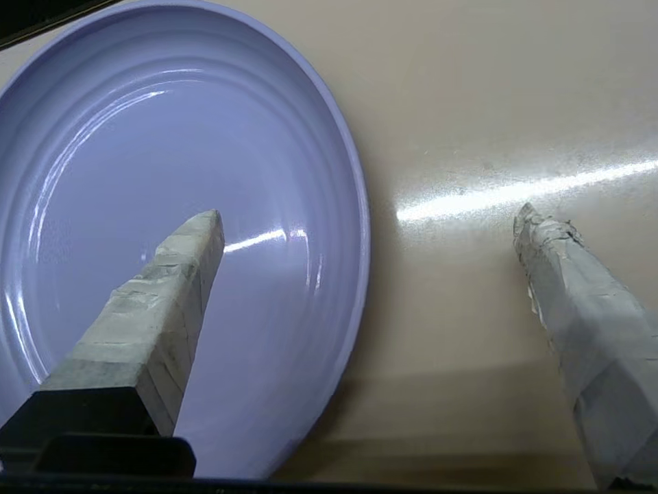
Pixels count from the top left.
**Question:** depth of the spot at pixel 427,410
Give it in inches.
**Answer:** 6.0 inches, roughly.

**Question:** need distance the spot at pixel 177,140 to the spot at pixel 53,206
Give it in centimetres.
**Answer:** The distance is about 7.4 centimetres.

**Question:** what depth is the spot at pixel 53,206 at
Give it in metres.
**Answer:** About 0.217 metres from the camera.

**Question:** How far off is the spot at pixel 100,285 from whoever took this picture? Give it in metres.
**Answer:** 0.202 metres from the camera.

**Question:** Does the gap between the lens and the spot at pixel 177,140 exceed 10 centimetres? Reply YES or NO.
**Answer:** YES.

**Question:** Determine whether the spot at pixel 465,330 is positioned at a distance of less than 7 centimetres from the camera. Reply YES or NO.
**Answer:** NO.

